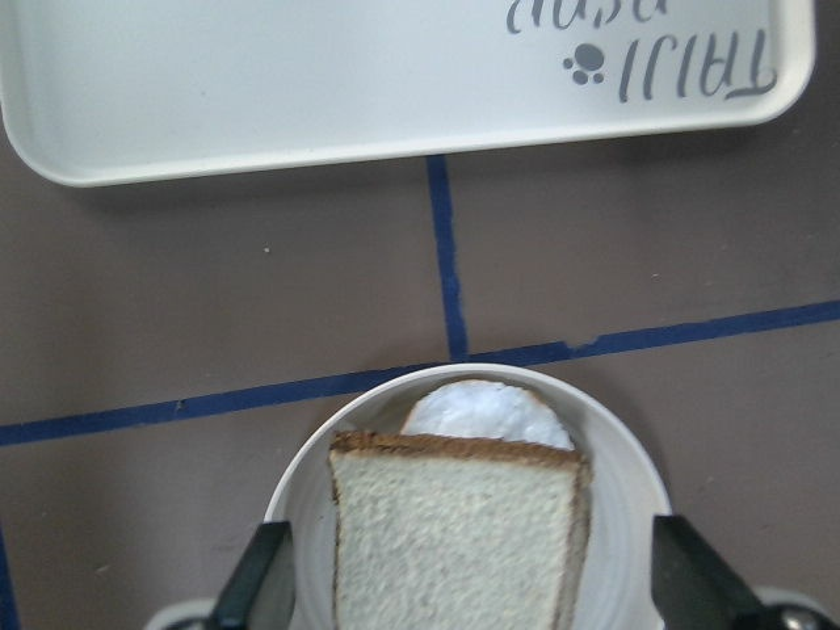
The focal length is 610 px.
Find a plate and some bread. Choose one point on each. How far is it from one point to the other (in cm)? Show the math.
Plate: pixel (628, 491), depth ≈ 29.9 cm
Bread: pixel (465, 530), depth ≈ 26.9 cm
Difference across the image ≈ 8.2 cm
Depth difference = 29.9 - 26.9 = 3.0 cm
Distance = sqrt(difference across the image^2 + depth difference^2) = sqrt(8.2^2 + 3.0^2) = 8.7 cm
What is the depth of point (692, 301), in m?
0.309
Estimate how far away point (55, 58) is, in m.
0.280
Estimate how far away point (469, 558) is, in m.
0.272
